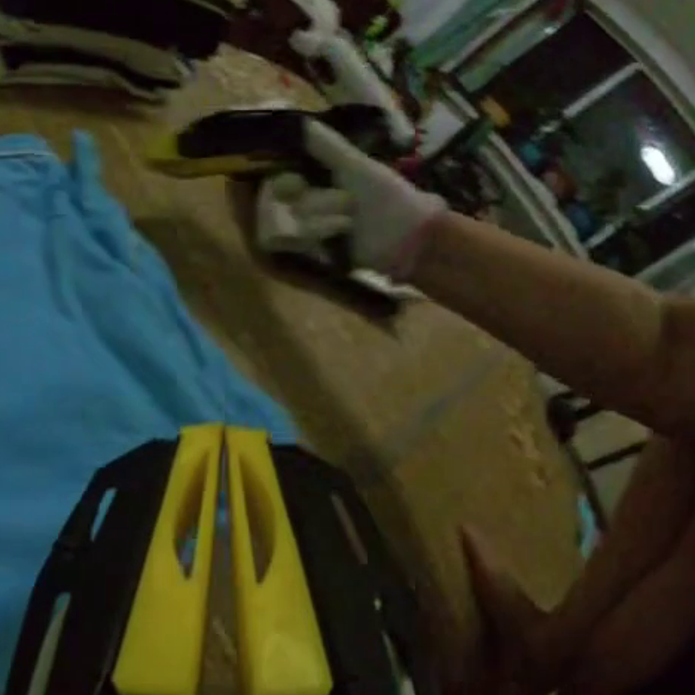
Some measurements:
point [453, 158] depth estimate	285.2 cm
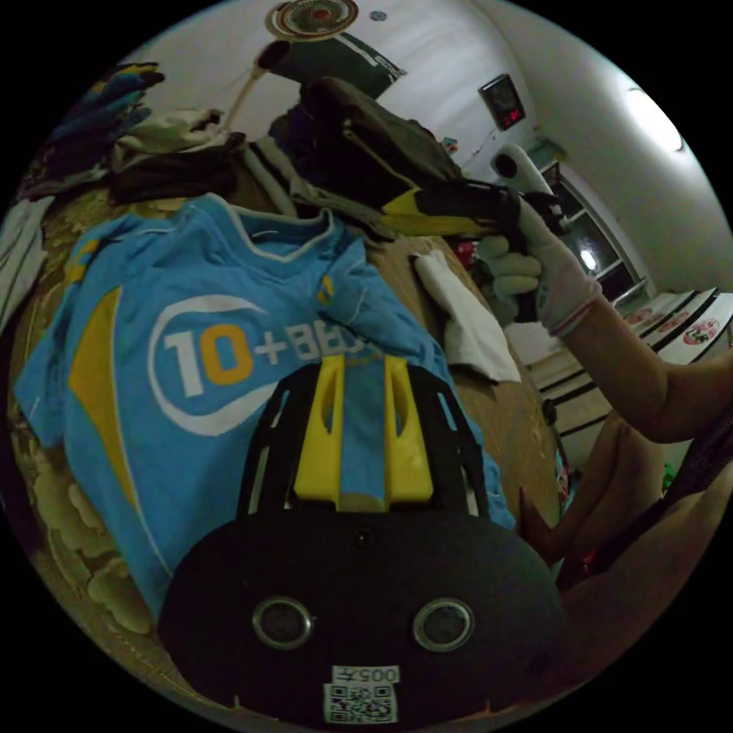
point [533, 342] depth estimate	287.2 cm
